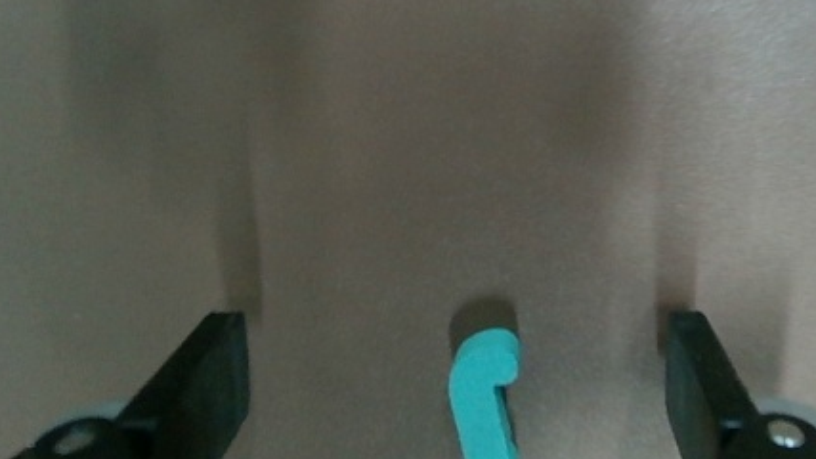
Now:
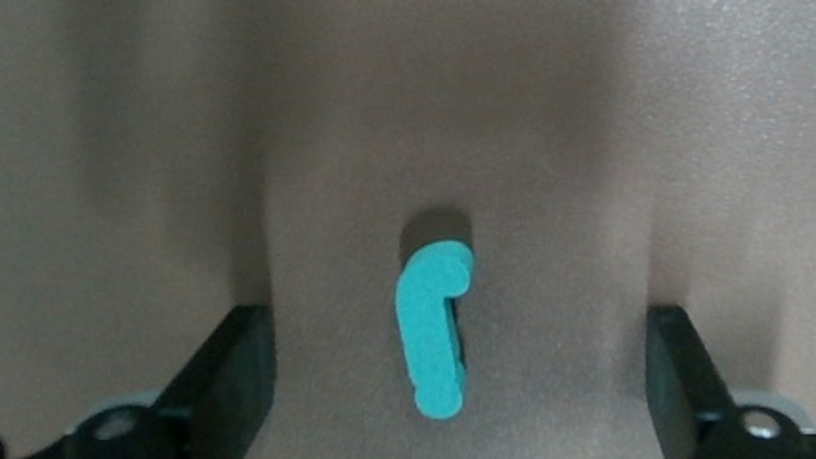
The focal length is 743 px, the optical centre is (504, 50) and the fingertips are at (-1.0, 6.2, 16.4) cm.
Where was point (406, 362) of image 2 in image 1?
[461, 446]
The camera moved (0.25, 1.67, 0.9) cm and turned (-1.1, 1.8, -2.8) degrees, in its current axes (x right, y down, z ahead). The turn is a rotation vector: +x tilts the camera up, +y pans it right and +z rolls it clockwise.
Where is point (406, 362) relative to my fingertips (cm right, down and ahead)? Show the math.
Match in image 1: (461, 446)
Lens distortion: small
Corrected for the turn = (461, 446) rotated by (1.1, -1.8, 2.8) degrees = (419, 426)
Shift in y = 426 - 362 = 64 px
Pixels from centre = 426 - 50 = 376 px
Depth = (focal length * move down - pixels from centre * move ahead) / shift = (743 * 1.67 - 376 * 0.9) / 64 = (1240.81 - 338.4) / 64 = 902.41 / 64 = 14.1 cm
Right of the camera = (x - centre x) * depth / focal length = (406 - 504) * 14.1 / 743 = -1.9 cm
Down from the camera = (y - centre y) * depth / focal length = (362 - 50) * 14.1 / 743 = 5.9 cm
From the fingertips = (right, down, depth) - fingertips = (-1.9, 5.9, 14.1) - (-1.0, 6.2, 16.4) = (-0.9, -0.3, -2.3) cm
Would the fingertips close on that exact spot? yes
